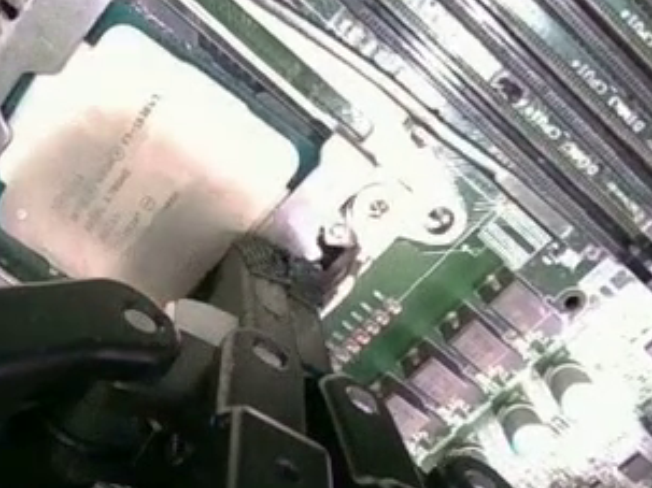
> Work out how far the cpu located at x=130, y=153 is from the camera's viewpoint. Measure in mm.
Close to 143 millimetres.
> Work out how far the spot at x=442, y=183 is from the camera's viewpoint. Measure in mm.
Close to 158 millimetres.
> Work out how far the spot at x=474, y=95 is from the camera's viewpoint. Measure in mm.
Close to 152 millimetres.
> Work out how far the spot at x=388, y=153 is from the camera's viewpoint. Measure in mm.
Close to 154 millimetres.
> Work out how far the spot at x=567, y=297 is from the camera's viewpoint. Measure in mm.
Close to 171 millimetres.
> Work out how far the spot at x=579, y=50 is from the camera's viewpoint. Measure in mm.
Close to 152 millimetres.
